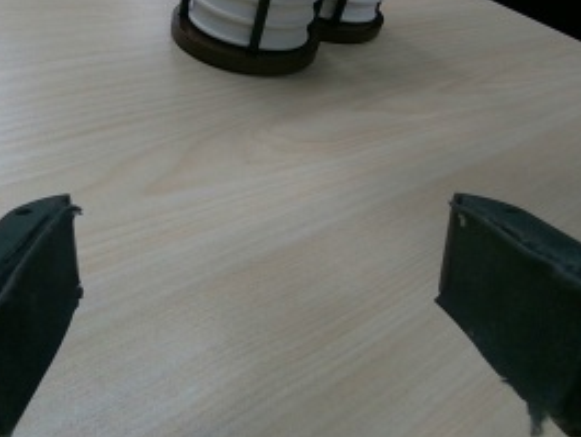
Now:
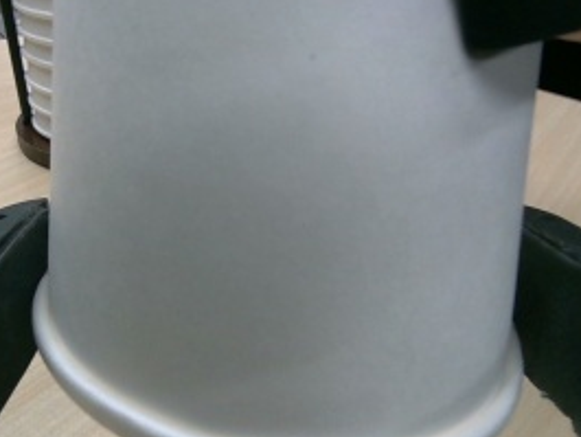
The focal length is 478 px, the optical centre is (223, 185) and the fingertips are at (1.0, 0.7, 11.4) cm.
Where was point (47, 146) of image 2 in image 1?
[199, 38]
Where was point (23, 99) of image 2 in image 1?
out of view
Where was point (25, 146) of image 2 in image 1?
[178, 34]
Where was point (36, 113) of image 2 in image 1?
[195, 5]
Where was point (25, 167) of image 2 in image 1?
[173, 55]
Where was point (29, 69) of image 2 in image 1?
out of view
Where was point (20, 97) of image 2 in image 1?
out of view
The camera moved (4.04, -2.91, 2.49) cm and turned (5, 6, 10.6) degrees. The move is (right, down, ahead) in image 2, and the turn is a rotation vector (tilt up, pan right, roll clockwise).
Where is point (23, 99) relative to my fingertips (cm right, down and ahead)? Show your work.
Same point in image 1: out of view, so can't triangulate
Depth by eye ≈ 29.3 cm
Right of the camera = (x - centre x) × depth / focal length = (23 - 223) × 29.3 / 478 = -12.3 cm
Down from the camera = (y - centre y) × depth / focal length = (99 - 185) × 29.3 / 478 = -5.3 cm
Offset = (right, down, depth) - fingertips = (-12.3, -5.3, 29.3) - (1.0, 0.7, 11.4) = (-13.3, -6.0, 17.9) cm
Would the fingertips close on that exact spot? no
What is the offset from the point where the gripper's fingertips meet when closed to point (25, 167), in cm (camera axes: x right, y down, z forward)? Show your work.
Same point in image 1: (173, 55)
Lens distortion: small
With the camera's turn undone = (173, 55) rotated by (-5, -6, -10.6) degrees = (104, 113)
Parallax in x = 104 - 25 = 79 px
Pixels from centre = 104 - 223 = -119 px
Depth = (focal length × move right - pixels from centre × move ahead) / parallax = (478 × 4.04 - (-119) × 2.49) / 79 = (1931.12 - (-296.31)) / 79 = 2227.43 / 79 = 28.2 cm
Right of the camera = (x - centre x) × depth / focal length = (25 - 223) × 28.2 / 478 = -11.7 cm
Down from the camera = (y - centre y) × depth / focal length = (167 - 185) × 28.2 / 478 = -1.1 cm
Offset = (right, down, depth) - fingertips = (-11.7, -1.1, 28.2) - (1.0, 0.7, 11.4) = (-12.7, -1.8, 16.8) cm
Would the fingertips close on that exact spot? no
